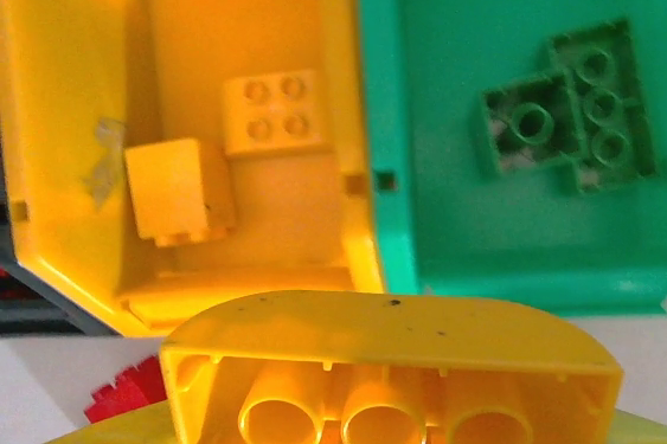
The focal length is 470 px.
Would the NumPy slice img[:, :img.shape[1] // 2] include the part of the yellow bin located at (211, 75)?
yes
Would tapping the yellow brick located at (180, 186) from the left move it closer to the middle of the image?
yes
